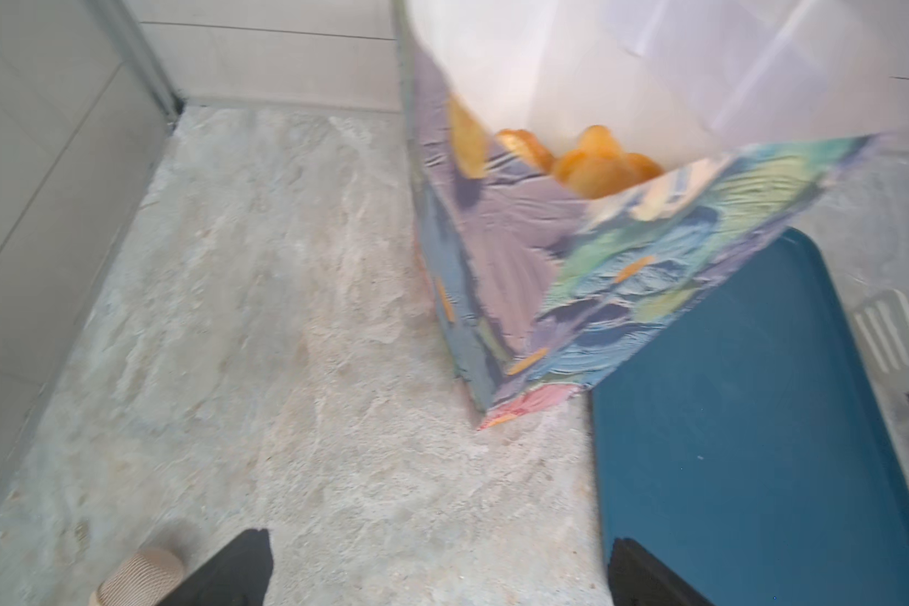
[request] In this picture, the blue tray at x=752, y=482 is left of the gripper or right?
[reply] right
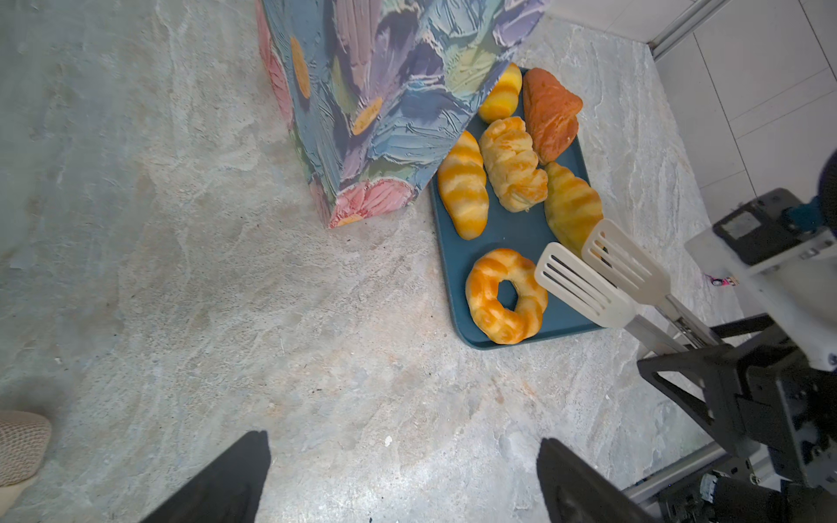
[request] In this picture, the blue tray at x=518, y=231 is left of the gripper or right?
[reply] right
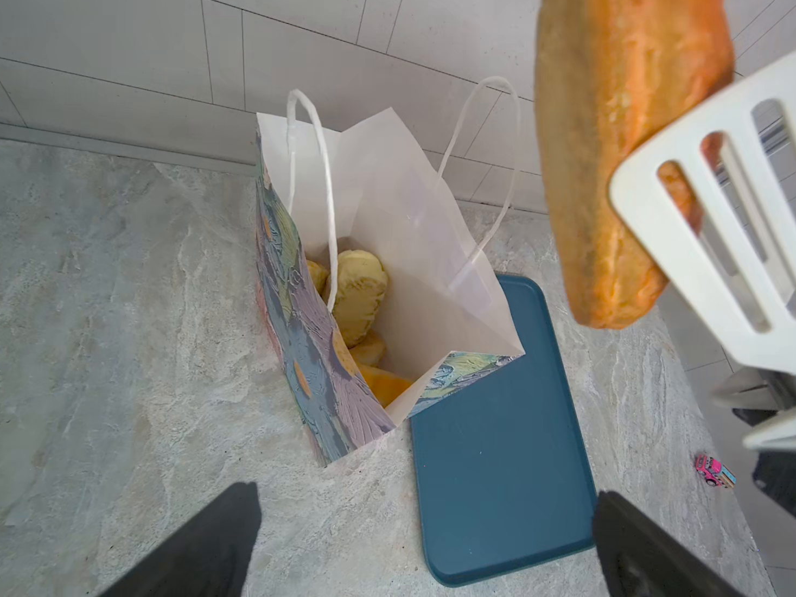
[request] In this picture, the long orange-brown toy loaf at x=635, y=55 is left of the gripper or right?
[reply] right
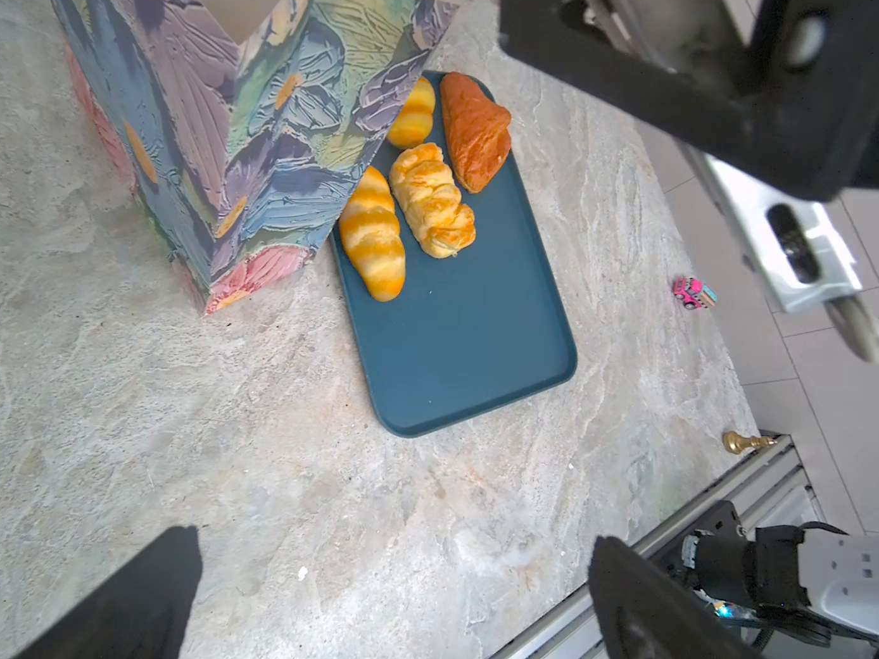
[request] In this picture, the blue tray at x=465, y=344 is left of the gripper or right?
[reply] right
